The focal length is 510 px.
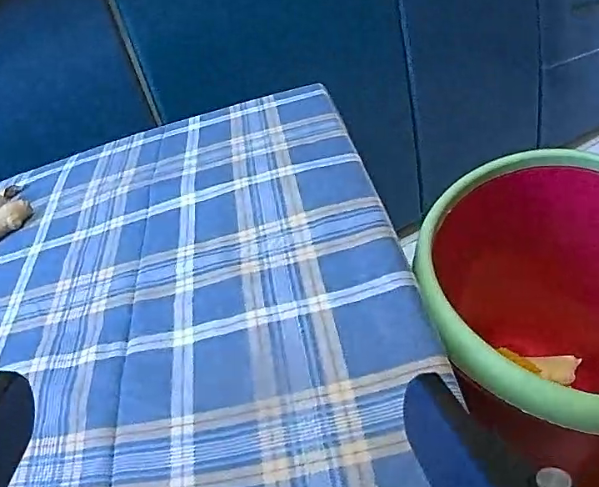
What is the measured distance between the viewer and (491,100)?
1040 millimetres

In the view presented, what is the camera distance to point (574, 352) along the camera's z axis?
49.1 centimetres

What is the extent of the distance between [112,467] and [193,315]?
0.373 feet

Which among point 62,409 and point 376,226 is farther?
point 376,226

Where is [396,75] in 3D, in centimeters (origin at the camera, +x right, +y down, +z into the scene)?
(18.8, -31.0, 91.1)

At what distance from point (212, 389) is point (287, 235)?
0.436ft

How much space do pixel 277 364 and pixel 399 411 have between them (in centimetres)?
7.5

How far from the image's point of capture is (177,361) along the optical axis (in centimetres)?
29.6

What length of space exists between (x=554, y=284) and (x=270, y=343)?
0.328 meters

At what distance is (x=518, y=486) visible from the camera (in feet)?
0.255

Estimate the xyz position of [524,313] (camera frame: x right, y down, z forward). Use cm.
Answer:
(24.3, 7.4, 50.8)

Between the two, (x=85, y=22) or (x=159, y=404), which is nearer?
(x=159, y=404)

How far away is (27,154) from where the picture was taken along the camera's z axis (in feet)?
2.331

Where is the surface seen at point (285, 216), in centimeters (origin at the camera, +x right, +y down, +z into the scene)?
(-1.1, -2.0, 38.4)

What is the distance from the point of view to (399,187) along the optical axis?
3.486 ft

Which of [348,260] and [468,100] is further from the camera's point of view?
[468,100]

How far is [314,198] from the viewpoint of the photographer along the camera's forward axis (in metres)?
0.392

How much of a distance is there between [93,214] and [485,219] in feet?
1.155

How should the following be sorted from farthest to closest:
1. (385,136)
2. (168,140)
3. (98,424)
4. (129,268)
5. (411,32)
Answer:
1. (385,136)
2. (411,32)
3. (168,140)
4. (129,268)
5. (98,424)

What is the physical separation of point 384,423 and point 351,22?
740 millimetres

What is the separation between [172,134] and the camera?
0.544m

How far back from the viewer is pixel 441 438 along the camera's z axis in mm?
101

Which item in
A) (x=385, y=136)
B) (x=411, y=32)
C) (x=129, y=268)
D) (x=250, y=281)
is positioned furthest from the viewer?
(x=385, y=136)
